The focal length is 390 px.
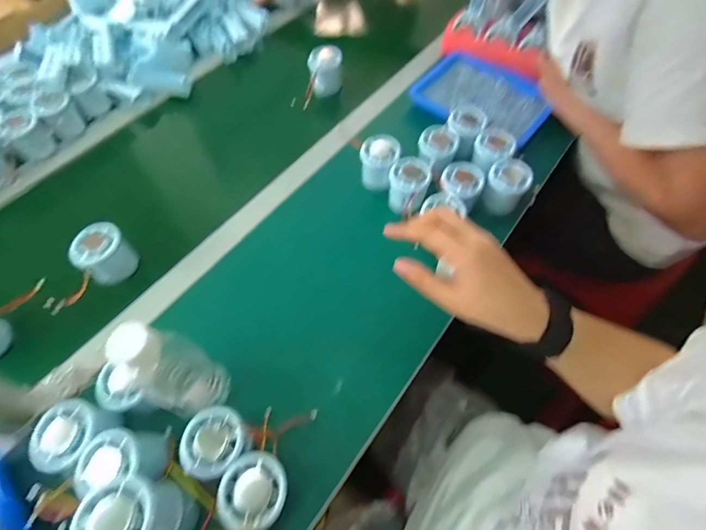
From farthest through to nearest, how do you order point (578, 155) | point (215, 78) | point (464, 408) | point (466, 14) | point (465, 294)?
point (215, 78) → point (466, 14) → point (578, 155) → point (464, 408) → point (465, 294)

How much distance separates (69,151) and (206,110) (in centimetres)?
34.9

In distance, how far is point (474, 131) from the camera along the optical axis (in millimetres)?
577

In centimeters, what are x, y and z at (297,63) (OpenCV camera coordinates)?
(-12.9, -46.6, 89.0)

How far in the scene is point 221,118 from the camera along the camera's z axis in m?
0.932

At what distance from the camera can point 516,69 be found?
28.02 inches

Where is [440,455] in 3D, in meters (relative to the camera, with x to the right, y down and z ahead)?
(0.125, 0.272, 0.550)

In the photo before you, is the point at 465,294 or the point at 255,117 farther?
the point at 255,117

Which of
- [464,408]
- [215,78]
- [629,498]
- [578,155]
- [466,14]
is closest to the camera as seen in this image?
[629,498]

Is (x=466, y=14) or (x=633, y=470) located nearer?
(x=633, y=470)

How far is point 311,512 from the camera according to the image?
40.8 cm

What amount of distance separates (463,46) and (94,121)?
70.5cm

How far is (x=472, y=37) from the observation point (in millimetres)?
743

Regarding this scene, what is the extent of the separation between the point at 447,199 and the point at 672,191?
12.15 inches

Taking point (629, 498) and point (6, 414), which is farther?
point (6, 414)

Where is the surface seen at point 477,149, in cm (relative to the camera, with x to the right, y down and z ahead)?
(18.2, -16.9, 56.5)

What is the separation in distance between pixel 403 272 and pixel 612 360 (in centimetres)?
21.2

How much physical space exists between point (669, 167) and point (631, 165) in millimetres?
42

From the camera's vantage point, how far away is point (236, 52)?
775 millimetres

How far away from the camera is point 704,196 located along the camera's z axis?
0.511 meters

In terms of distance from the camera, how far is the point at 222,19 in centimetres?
80.4

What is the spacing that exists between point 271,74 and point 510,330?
81.2 centimetres

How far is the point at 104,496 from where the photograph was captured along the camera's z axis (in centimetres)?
28.7
